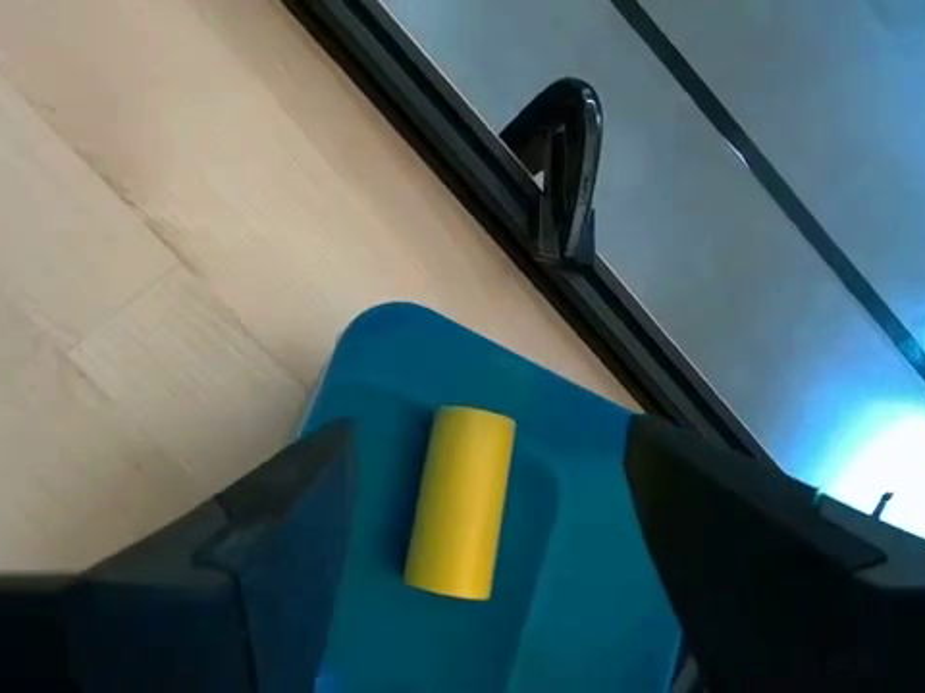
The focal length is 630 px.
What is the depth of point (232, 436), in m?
0.212
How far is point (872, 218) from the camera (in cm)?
177.0
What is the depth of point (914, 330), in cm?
174.5
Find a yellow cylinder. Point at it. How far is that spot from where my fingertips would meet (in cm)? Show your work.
Where the fingertips would meet: pixel (483, 452), depth ≈ 10.9 cm
Yellow cylinder: pixel (457, 495), depth ≈ 21.5 cm
Forward = object depth - fingertip depth = 21.5 - 10.9 = 10.6 cm
Right of the fingertips ≈ 0.1 cm
Down from the fingertips ≈ 3.3 cm
Total distance = sqrt(forward^2 + right^2 + down^2) = sqrt(10.6^2 + 0.1^2 + 3.3^2) = 11.1 cm
